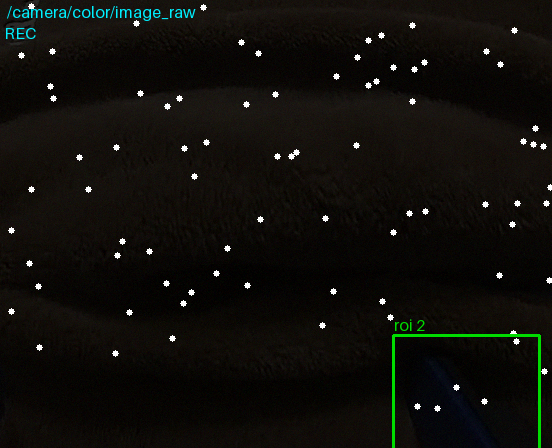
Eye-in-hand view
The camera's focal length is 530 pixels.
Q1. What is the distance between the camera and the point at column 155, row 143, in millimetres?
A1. About 114 millimeters

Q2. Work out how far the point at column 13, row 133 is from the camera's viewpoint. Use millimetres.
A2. About 136 millimeters

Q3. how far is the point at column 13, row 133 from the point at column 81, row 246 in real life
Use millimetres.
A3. About 50 millimeters

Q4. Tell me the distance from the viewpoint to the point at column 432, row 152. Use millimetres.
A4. About 104 millimeters

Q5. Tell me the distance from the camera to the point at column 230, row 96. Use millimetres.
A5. About 123 millimeters

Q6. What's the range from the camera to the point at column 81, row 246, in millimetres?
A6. About 111 millimeters

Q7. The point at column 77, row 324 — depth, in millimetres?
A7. About 111 millimeters

